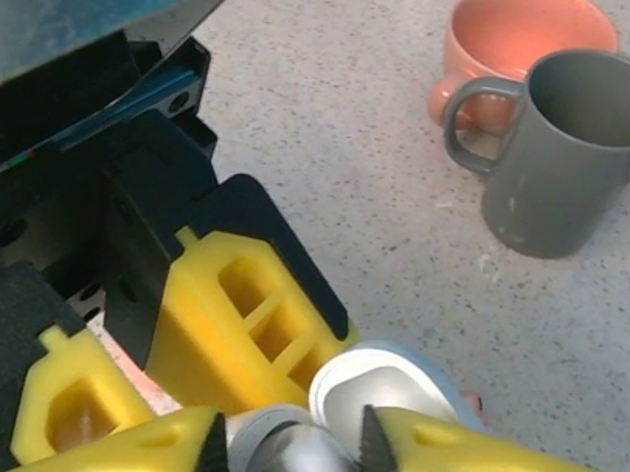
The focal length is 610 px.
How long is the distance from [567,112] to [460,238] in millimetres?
105

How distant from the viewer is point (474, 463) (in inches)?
2.84

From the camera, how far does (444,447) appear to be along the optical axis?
0.076 metres

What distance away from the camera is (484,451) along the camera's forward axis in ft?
0.245

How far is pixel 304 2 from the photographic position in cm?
56.9

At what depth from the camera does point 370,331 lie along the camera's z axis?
0.382 m

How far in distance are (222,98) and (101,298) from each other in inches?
14.64

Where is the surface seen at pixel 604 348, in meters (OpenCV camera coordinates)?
(0.176, 0.068, 0.380)

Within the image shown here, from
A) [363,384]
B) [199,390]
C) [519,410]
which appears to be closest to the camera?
[363,384]

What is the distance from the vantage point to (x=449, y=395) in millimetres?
96

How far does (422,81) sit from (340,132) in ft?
0.304

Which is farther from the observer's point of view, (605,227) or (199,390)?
(605,227)

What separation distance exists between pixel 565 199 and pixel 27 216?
32.6 centimetres

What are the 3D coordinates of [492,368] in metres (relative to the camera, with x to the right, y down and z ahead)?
(0.106, 0.079, 0.371)

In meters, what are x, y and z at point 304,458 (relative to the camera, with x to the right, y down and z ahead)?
(-0.002, 0.034, 0.093)

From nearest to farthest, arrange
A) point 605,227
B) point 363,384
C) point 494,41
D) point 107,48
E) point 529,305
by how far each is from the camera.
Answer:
point 107,48
point 363,384
point 529,305
point 605,227
point 494,41

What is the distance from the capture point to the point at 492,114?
0.434 m

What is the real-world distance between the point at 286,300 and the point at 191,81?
5.3 centimetres

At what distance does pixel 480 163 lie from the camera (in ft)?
1.362

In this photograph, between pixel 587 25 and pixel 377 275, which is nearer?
pixel 377 275

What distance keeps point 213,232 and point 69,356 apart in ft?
0.110

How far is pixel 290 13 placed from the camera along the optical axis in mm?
559

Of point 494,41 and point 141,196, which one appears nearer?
point 141,196
